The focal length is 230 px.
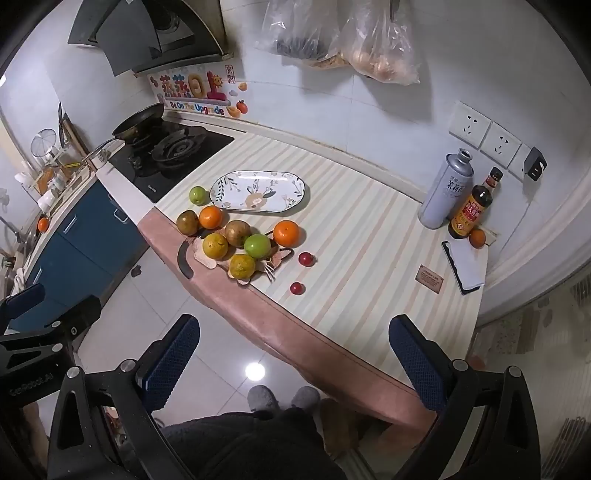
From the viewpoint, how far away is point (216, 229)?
58.5 cm

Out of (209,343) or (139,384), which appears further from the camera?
(209,343)

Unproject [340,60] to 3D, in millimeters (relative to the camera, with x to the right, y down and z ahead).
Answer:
(108, -442, 382)

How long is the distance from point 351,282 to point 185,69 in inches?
42.63

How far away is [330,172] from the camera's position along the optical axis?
67.5cm

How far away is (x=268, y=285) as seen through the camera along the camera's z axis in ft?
1.644

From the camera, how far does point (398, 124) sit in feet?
1.563

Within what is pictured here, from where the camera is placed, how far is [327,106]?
55.6 centimetres

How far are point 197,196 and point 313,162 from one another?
0.378 m

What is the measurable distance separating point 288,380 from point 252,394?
0.206 m

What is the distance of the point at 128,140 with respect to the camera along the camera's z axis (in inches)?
31.79

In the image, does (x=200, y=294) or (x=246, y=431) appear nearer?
(x=246, y=431)

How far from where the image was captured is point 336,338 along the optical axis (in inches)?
17.16

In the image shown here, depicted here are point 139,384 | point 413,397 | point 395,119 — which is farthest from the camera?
point 395,119

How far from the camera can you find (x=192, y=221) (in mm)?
546

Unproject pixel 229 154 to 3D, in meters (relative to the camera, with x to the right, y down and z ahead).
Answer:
(-0.232, -0.348, 0.751)

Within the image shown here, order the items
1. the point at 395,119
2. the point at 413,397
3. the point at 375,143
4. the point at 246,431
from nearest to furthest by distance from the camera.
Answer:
the point at 246,431, the point at 413,397, the point at 395,119, the point at 375,143

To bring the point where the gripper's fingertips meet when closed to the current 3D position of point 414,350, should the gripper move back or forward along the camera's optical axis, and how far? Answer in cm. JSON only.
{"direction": "back", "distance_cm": 4.5}

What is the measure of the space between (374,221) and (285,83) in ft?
1.619

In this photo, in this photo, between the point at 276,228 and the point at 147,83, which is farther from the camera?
the point at 147,83

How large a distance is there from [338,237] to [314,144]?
35.1cm

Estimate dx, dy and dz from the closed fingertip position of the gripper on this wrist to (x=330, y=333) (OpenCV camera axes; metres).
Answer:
(0.074, 0.132, 0.312)

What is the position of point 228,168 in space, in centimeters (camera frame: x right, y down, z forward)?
(-22.1, -28.0, 71.3)

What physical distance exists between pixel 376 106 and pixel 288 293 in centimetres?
51.3

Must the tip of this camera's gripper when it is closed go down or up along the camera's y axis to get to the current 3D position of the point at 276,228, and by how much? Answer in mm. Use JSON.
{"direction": "up", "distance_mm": 89}

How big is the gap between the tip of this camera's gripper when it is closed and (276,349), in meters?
0.350

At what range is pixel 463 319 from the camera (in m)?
0.426
